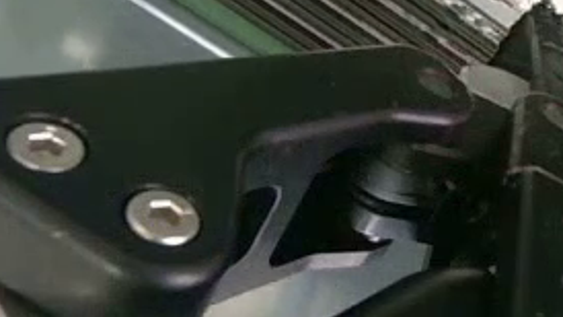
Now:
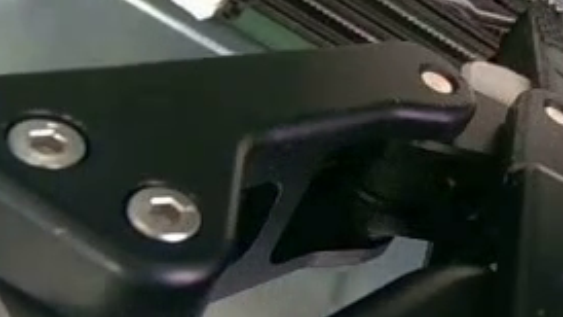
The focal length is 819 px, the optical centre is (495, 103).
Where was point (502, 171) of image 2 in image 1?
on the gripper
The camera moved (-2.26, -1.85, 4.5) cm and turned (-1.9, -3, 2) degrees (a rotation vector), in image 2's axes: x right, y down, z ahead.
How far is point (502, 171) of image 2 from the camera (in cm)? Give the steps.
In image 1: it moves with the camera, so can't triangulate
Estimated depth ≈ 10.7 cm
